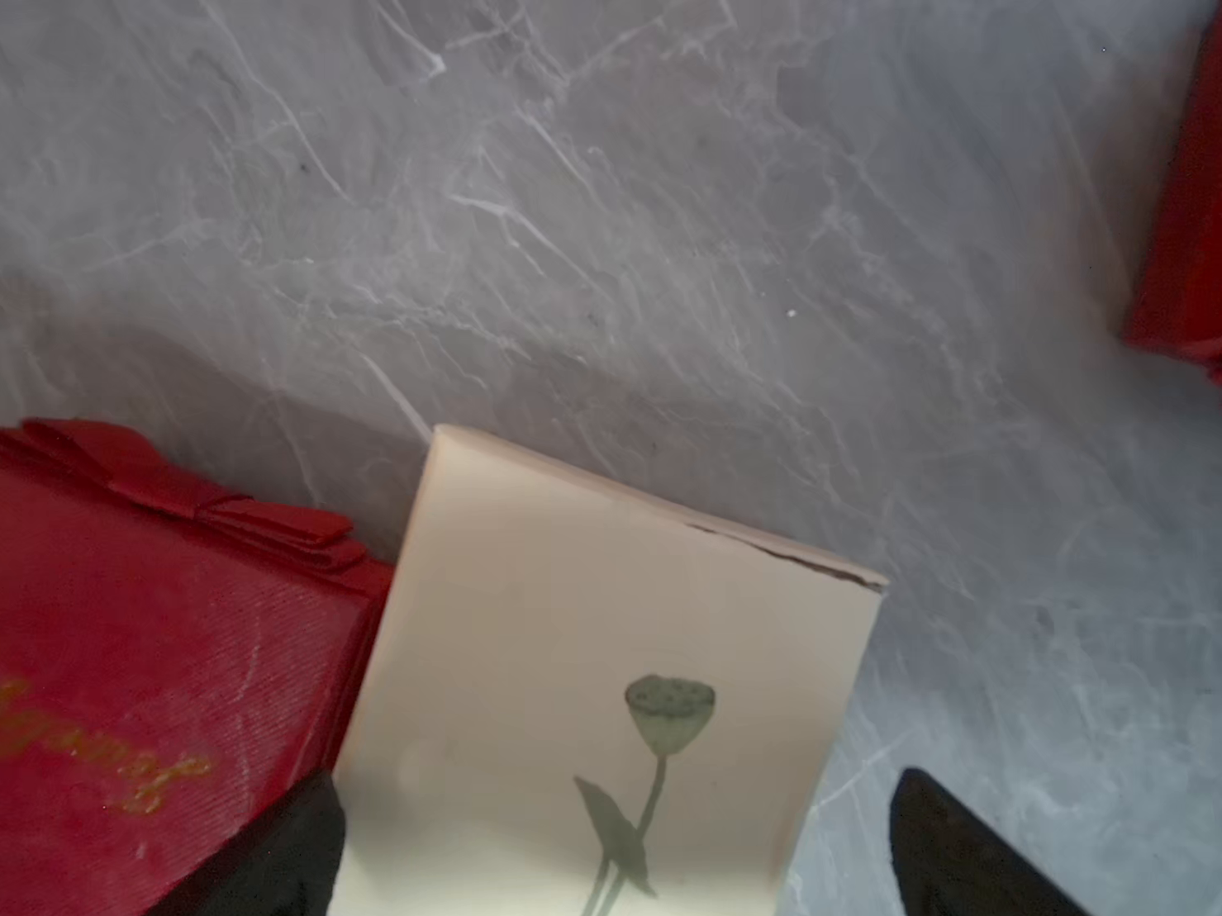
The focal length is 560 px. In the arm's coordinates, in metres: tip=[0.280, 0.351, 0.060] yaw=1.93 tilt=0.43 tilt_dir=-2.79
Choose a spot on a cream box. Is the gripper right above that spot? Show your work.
Cream box: at (566, 617)
Spot straight below the gripper: (616, 777)
Error right in the picture ~ -0.009 m
Error up in the picture ~ 0.028 m
Picture right, in the arm's axes = (cos(yaw), sin(yaw)) = (cos(1.93), sin(1.93)) = (-0.352, 0.936)
Picture up, in the arm's axes = (-sin(yaw), cos(yaw)) = (-0.936, -0.352)
Move = error right * picture right + error up * picture up = -0.009 * (-0.352, 0.936) + 0.028 * (-0.936, -0.352) = (-0.023, -0.018) m
Goal = tip + move = (0.280, 0.351) + (-0.023, -0.018) = (0.257, 0.333) m
Distance to move = sqrt((-0.023)**2 + (-0.018)**2) = 0.029 m
Lined up (within 0.02 m)? 0.029 >= 0.02, so no
